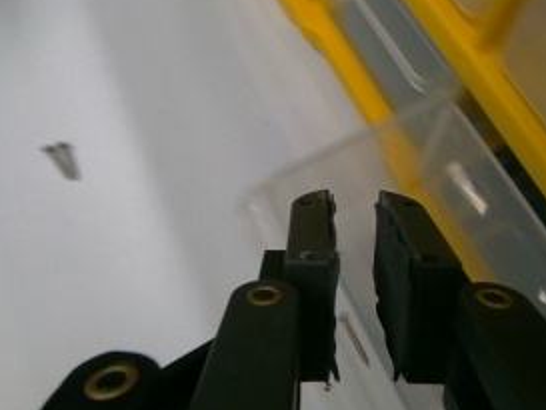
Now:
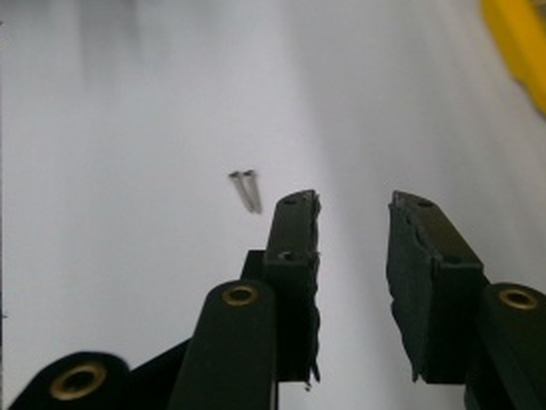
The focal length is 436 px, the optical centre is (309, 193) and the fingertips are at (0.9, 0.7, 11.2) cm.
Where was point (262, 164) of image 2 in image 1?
[75, 136]
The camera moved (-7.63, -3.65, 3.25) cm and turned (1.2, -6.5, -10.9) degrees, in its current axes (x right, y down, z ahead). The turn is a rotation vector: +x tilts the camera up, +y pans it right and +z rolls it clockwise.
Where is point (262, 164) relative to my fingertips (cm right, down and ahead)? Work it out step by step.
Match in image 1: (75, 136)
Lens distortion: small
Corrected for the turn = (75, 136) rotated by (-1.2, 6.5, 10.9) degrees = (149, 111)
Disparity in x = 149 - 262 = -113 px
Pixels from centre = 149 - 309 = -160 px
Depth = (focal length * move right - pixels from centre * move ahead) / disparity = (436 * (-7.63) - (-160) * 3.25) / (-113) = (-3326.68 - (-520)) / (-113) = -2806.68 / (-113) = 24.8 cm
Right of the camera = (x - centre x) * depth / focal length = (262 - 309) * 24.8 / 436 = -2.7 cm
Down from the camera = (y - centre y) * depth / focal length = (164 - 193) * 24.8 / 436 = -1.6 cm
From the fingertips = (right, down, depth) - fingertips = (-2.7, -1.6, 24.8) - (0.9, 0.7, 11.2) = (-3.6, -2.3, 13.6) cm
Between the fingers? no
